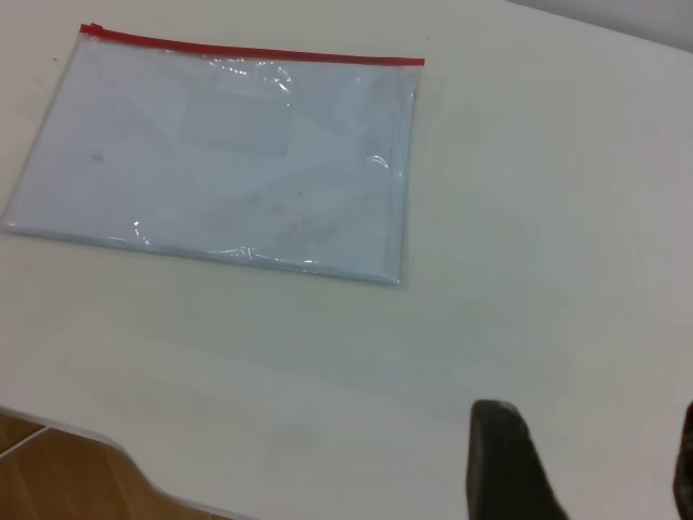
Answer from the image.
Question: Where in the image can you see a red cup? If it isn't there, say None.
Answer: None

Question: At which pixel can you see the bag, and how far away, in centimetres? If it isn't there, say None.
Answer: (217,163), 56.5 centimeters

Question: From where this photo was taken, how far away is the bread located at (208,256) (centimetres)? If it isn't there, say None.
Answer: None

